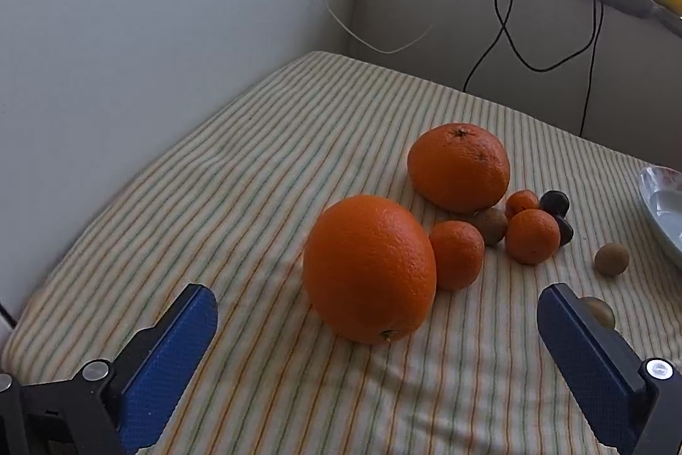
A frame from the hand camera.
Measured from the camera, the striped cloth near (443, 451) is 14.1 centimetres away.
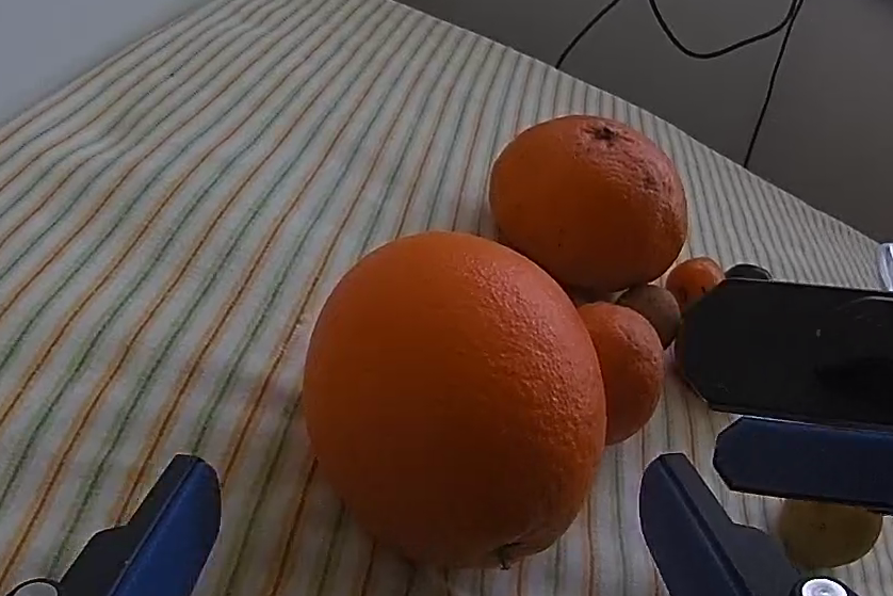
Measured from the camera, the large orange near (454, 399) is 11.2 centimetres away.
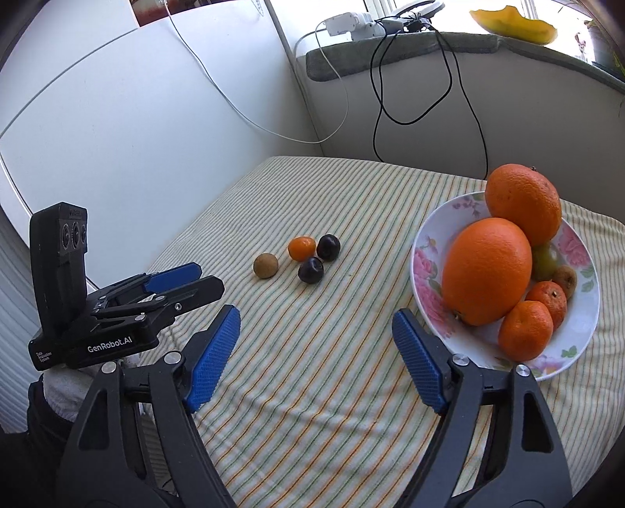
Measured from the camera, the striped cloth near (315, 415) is 13.6 centimetres away.
